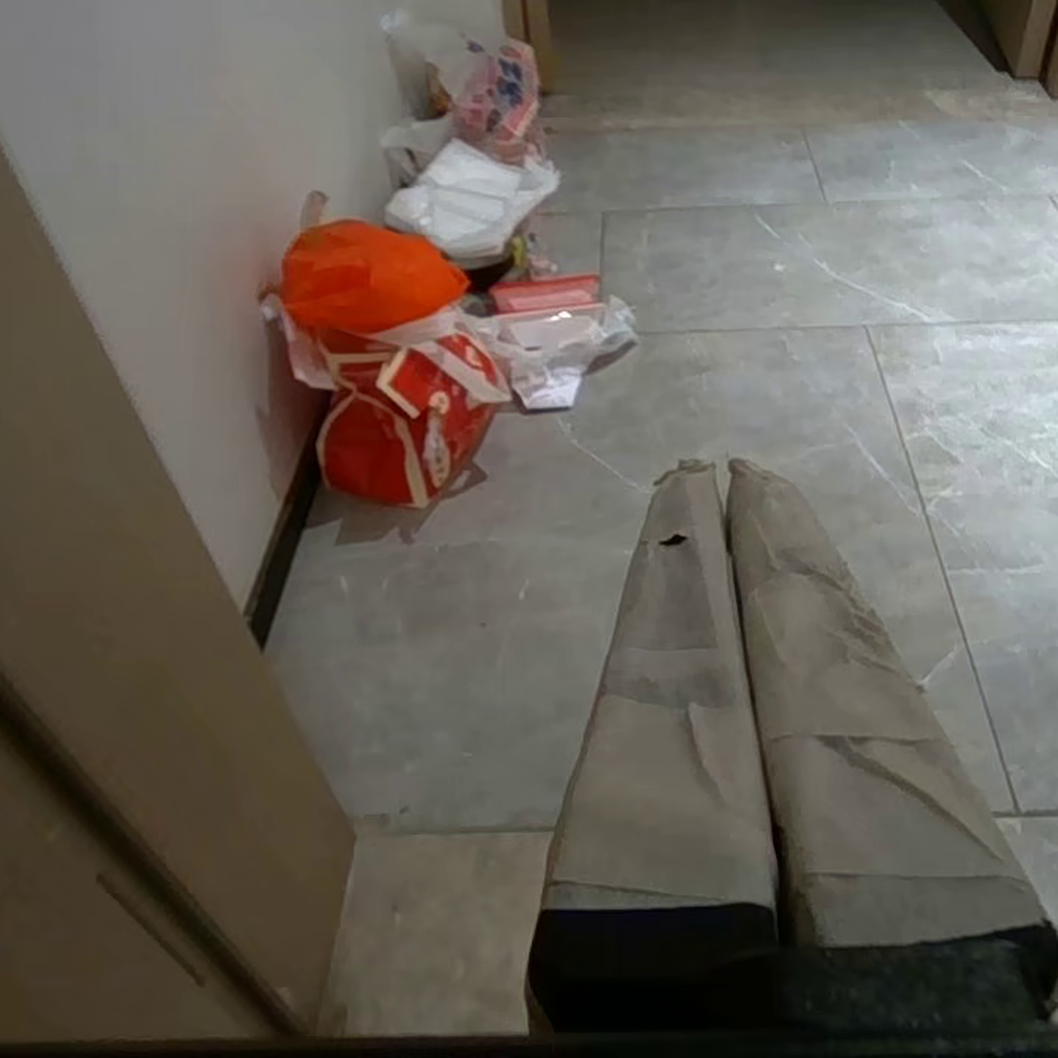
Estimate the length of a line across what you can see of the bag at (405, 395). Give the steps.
True size ≈ 33.2 cm
Opposite edges: (356, 220), (433, 496)
Size in pixels = √((433 - 356)² + (496 - 220)²) = 287 px
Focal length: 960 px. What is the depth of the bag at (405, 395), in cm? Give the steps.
Distance = focal length · true size / size in pixels = 960 · 33.2 / 287 = 111.1 cm
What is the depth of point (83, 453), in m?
0.485
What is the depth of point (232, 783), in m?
0.628
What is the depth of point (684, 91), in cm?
216.3
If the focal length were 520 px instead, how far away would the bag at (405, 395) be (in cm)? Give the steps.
Distance = focal length · true size / size in pixels = 520 · 33.2 / 287 = 60.2 cm
